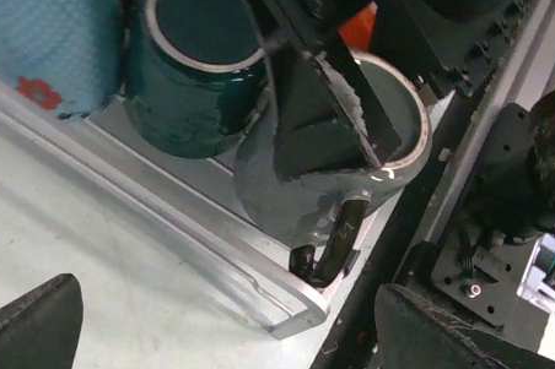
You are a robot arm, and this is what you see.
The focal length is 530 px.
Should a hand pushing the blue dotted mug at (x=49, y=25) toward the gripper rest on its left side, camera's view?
yes
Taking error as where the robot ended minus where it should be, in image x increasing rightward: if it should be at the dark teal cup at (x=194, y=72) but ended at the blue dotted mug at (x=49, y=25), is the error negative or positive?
negative
